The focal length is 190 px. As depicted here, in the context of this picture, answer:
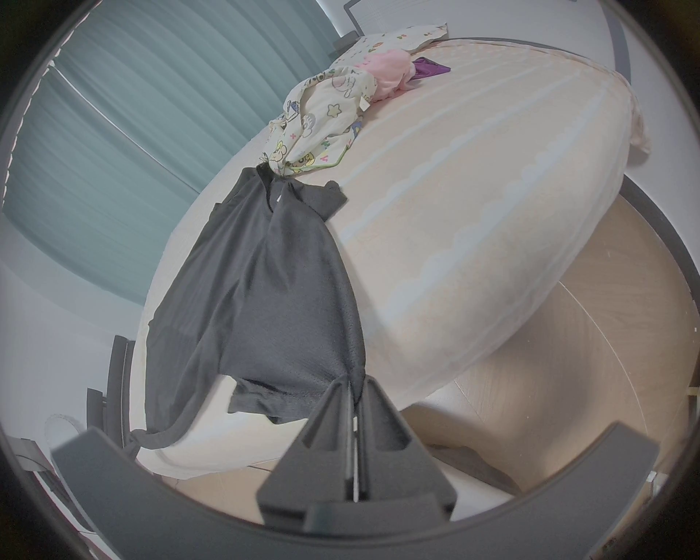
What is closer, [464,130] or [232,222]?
[464,130]

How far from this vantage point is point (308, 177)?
0.819 feet

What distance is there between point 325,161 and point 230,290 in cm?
20.5

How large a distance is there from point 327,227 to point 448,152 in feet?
0.453

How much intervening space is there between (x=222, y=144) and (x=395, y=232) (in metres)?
1.701

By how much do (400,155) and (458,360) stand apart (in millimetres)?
204

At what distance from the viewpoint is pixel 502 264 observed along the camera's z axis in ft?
0.340

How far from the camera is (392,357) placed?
0.115 meters

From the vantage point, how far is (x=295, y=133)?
0.215 m

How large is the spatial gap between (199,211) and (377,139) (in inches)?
31.67

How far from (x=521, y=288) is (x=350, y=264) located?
132 mm

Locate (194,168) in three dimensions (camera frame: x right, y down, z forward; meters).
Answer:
(-1.225, -0.878, 1.077)

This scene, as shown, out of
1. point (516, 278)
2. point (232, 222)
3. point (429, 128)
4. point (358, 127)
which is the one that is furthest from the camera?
point (232, 222)

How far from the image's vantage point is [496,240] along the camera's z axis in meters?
0.105

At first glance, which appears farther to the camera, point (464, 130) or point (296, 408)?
point (464, 130)

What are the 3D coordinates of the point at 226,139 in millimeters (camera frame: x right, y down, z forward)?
(-941, -1068, 1061)

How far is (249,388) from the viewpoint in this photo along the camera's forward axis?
0.449 ft

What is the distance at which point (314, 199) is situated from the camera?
0.184m

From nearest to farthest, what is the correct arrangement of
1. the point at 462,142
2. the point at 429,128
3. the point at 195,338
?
1. the point at 462,142
2. the point at 429,128
3. the point at 195,338

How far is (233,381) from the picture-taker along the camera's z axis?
0.495ft

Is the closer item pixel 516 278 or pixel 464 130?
pixel 516 278

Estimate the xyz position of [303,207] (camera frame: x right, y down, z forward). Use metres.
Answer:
(-0.048, -0.074, 0.182)

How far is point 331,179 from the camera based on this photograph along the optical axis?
8.62 inches
